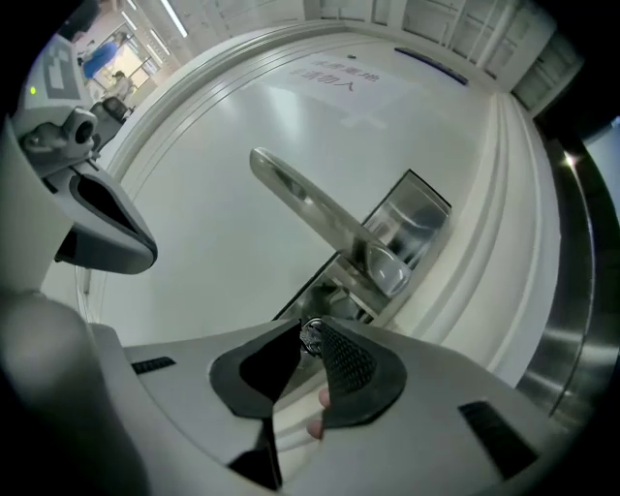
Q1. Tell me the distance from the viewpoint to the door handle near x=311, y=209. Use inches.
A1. Roughly 3.3 inches from the viewpoint.

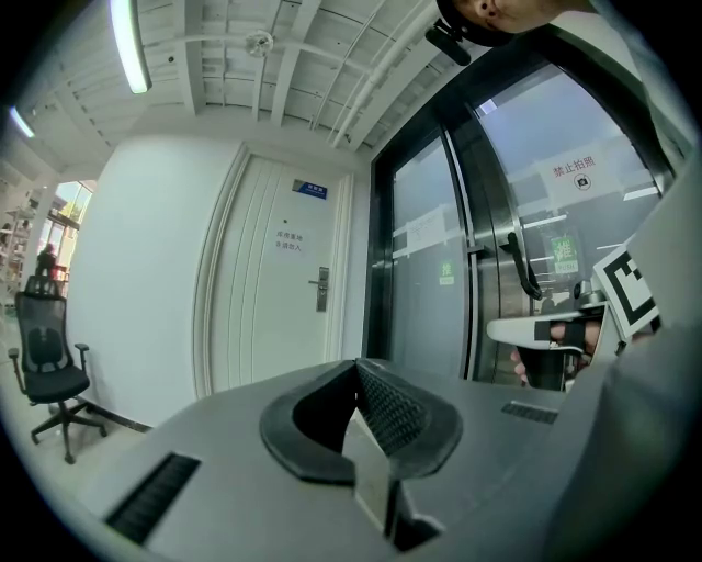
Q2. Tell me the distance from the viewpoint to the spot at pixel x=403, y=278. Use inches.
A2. Roughly 45.9 inches from the viewpoint.

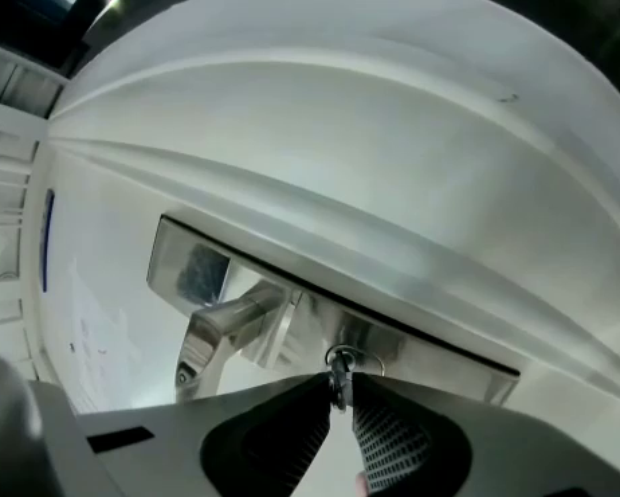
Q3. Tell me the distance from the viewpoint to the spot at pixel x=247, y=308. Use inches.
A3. Roughly 4.5 inches from the viewpoint.

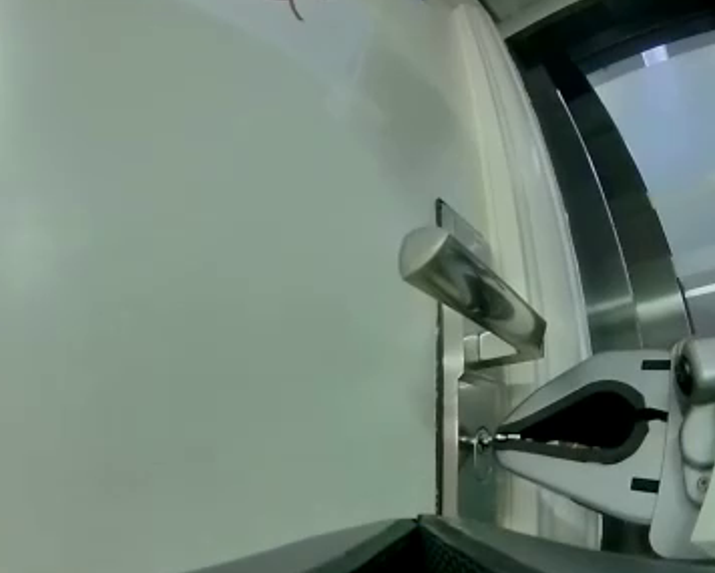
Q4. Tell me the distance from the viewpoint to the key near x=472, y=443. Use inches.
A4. Roughly 6.7 inches from the viewpoint.

